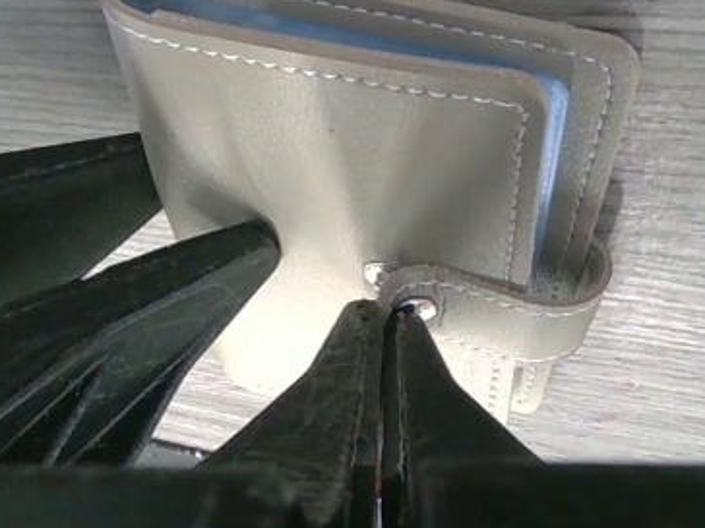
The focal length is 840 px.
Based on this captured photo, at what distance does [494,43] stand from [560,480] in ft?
0.31

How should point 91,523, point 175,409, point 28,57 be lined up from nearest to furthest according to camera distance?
point 91,523
point 28,57
point 175,409

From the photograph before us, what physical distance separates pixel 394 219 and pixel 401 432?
0.177 ft

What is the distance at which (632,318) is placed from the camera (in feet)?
0.54

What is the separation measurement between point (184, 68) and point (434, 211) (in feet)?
0.14

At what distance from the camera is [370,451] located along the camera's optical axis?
84mm

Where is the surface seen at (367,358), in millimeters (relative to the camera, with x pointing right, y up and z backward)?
(2, -13, -115)

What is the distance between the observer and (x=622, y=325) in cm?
16.8

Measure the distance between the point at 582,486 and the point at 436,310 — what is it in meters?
0.11

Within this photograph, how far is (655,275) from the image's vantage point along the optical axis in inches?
6.02

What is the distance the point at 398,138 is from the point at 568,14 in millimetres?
30

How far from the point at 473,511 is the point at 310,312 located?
0.14 m

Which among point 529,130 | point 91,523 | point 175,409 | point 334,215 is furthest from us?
point 175,409

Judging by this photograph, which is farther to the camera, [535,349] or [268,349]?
[268,349]

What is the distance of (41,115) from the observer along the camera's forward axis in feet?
0.58

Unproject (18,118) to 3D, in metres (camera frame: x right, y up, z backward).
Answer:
(-0.071, 0.031, -0.182)

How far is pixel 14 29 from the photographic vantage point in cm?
16.0

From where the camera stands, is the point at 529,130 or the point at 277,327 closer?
the point at 529,130

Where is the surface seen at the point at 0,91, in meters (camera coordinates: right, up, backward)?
(-0.073, 0.036, -0.176)

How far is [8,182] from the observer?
137mm

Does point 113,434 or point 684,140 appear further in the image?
point 113,434

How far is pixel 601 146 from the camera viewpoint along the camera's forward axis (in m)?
0.12

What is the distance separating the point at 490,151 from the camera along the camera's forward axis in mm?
116
